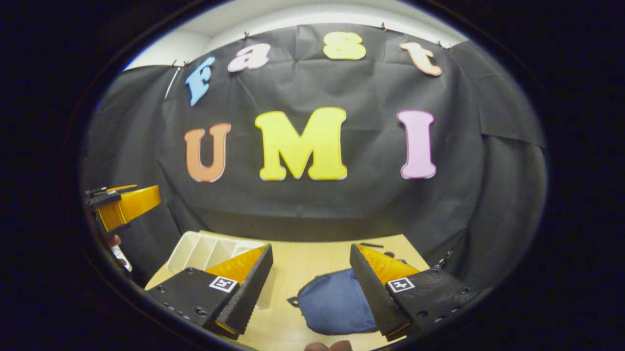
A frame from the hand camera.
Can you tell how far the point at 426,144 is from the camera? [inches] Roughly is fine.
19

depth of the point at 320,258
[inches] Roughly is fine.
24

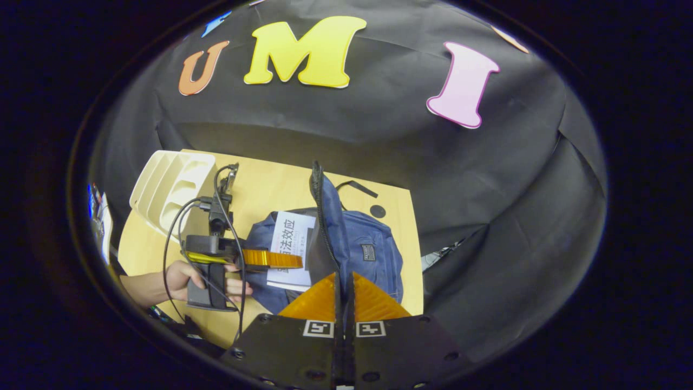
Can you tell how far the point at 402,110 is from the camera? [inches] Roughly is fine.
15

depth of the light wooden table at 270,184
[inches] Roughly is fine.
23

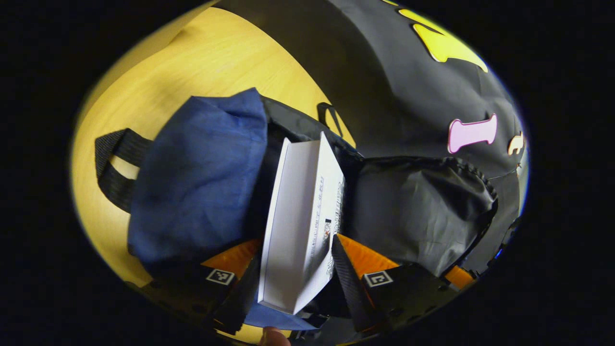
Can you tell how far the point at 288,240 is from the camera? [inches] Roughly is fine.
4

depth of the blue schoolbag at 197,178
[inches] Roughly is fine.
4

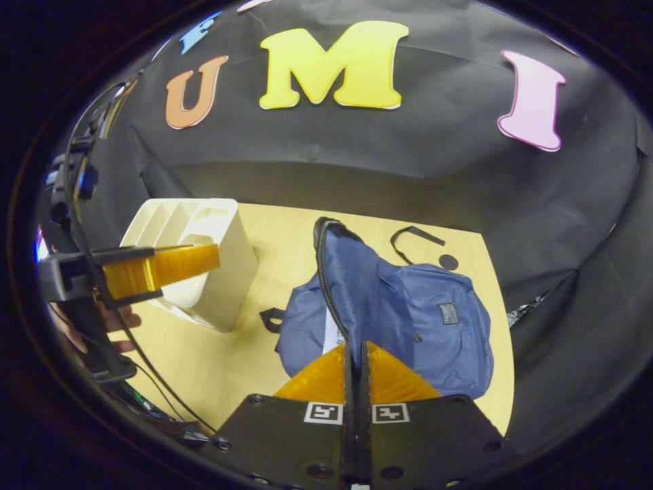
Can you tell how far the point at 235,248 is from the camera? [inches] Roughly is fine.
16

depth of the point at 269,114
[inches] Roughly is fine.
19

